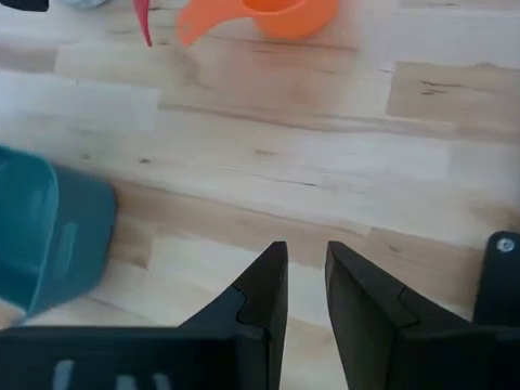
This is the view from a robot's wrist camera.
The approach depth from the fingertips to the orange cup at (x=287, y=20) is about 216 mm.
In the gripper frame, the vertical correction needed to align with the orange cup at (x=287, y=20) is 91 mm up.
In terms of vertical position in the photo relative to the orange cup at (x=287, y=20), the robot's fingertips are further down.
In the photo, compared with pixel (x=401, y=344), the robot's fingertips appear higher.
